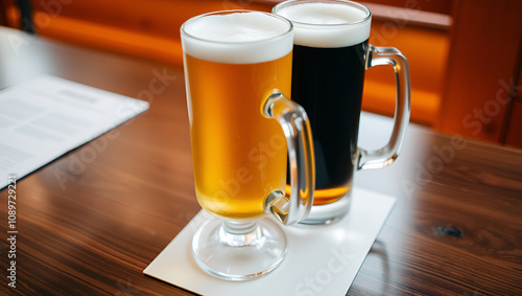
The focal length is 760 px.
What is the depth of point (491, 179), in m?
0.623
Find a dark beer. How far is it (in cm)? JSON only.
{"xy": [330, 112], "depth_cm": 53.2}
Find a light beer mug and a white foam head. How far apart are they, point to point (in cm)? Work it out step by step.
Light beer mug: at (245, 140), depth ~ 49.4 cm
White foam head: at (237, 37), depth ~ 49.2 cm
Difference across the image ~ 6.7 cm
Depth difference = 49.4 - 49.2 = 0.2 cm
Straight-line distance = sqrt(difference across the image**2 + depth difference**2) = sqrt(6.7**2 + 0.2**2) = 6.7 cm
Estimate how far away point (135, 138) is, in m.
0.684
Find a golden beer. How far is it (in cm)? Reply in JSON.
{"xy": [236, 131], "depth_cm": 48.9}
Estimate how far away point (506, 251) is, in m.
0.543
